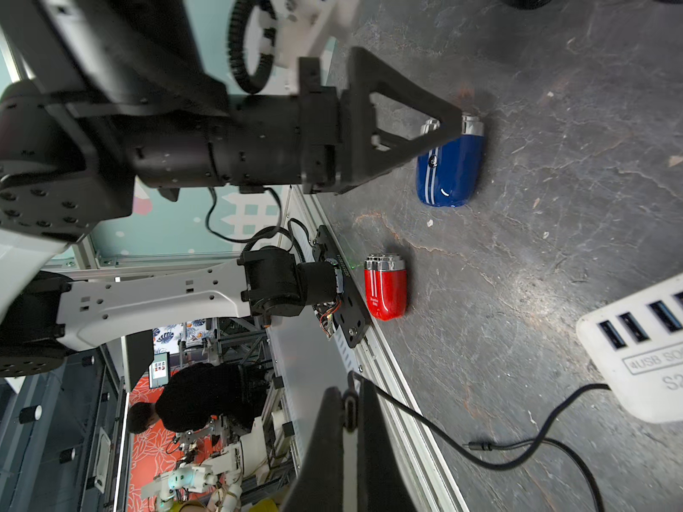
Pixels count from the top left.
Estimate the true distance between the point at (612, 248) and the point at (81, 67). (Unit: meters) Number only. 0.292
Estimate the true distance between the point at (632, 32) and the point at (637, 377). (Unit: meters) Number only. 0.167
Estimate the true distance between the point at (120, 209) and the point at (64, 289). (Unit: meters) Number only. 0.233
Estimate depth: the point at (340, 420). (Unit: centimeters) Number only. 8.2
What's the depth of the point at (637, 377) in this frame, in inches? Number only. 5.3
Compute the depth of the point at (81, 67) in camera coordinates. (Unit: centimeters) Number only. 13.5
